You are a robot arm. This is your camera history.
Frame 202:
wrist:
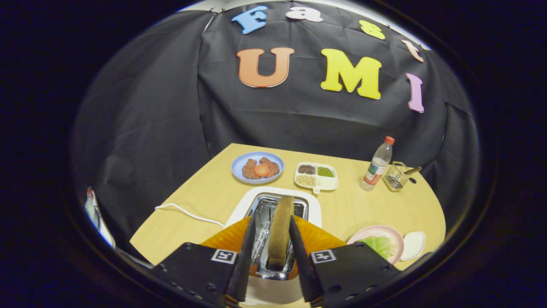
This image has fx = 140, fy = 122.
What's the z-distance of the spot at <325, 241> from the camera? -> 0.082 m
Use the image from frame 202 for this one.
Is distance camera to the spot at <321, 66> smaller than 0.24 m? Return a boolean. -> False
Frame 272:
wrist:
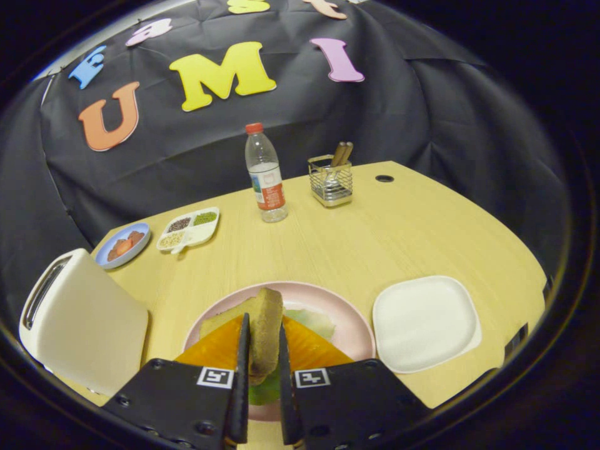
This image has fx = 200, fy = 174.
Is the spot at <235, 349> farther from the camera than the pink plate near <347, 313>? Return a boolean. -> False
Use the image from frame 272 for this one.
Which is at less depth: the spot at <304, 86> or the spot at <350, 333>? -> The spot at <350, 333>
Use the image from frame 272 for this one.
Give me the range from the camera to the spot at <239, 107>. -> 0.580 m
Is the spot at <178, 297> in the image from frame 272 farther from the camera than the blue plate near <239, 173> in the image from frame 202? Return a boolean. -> False
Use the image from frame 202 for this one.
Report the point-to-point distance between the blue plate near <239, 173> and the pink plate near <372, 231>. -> 0.482 m
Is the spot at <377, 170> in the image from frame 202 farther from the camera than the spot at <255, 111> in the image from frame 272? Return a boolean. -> False
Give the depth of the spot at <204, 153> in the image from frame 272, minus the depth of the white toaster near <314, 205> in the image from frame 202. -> 0.445 m
